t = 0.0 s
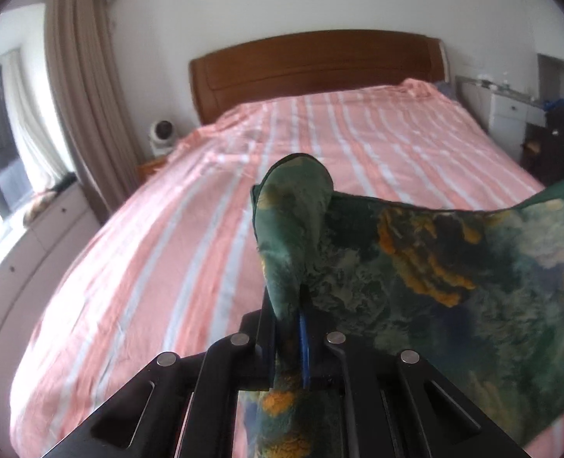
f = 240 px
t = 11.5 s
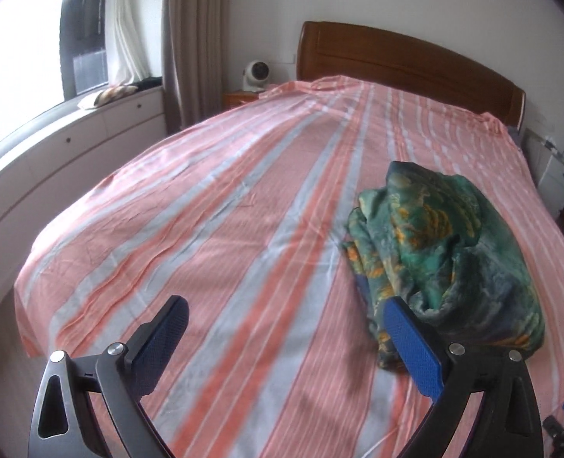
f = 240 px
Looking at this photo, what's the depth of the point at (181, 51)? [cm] 138.8 cm
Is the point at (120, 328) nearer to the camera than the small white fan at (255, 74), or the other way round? the point at (120, 328)
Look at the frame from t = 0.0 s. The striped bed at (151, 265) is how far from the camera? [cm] 44.0 cm
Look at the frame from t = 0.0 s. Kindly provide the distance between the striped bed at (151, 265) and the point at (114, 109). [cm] 191.8 cm
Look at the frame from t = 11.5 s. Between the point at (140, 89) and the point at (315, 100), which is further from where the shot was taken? the point at (140, 89)
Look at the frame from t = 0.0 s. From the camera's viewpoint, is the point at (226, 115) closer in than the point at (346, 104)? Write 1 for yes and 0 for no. 0
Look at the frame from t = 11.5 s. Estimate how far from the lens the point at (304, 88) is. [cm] 154.8 cm
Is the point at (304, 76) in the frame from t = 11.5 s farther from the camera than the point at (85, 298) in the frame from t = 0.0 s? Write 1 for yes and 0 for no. 1
